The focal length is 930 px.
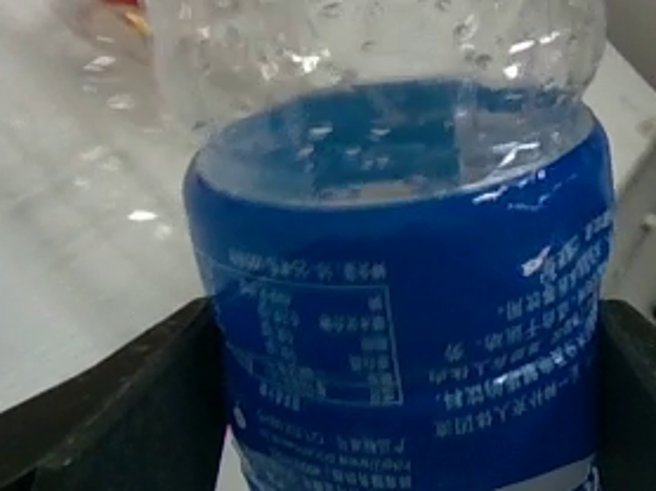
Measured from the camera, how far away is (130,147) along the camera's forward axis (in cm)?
41.0

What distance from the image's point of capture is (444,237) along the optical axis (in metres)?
0.104

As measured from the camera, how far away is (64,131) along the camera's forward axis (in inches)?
15.61

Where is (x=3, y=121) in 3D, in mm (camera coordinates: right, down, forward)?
(-128, -50, 385)

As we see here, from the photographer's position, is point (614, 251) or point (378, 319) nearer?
point (378, 319)

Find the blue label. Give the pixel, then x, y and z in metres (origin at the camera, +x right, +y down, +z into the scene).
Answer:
(402,326), at (0.009, 0.010, 0.109)

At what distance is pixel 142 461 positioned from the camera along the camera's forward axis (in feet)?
0.362

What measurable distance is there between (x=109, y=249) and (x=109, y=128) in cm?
6.2

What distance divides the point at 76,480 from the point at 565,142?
0.067m

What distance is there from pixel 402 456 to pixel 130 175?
0.305m

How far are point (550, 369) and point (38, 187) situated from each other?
0.979 ft

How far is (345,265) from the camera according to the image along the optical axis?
107mm

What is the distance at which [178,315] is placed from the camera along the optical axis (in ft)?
0.461

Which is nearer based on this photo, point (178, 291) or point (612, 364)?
point (612, 364)

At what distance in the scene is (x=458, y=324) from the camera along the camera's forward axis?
0.108m

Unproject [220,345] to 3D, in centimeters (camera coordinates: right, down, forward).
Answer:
(-1.6, 1.5, 14.6)

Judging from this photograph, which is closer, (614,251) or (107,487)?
(107,487)

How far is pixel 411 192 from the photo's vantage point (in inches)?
4.22
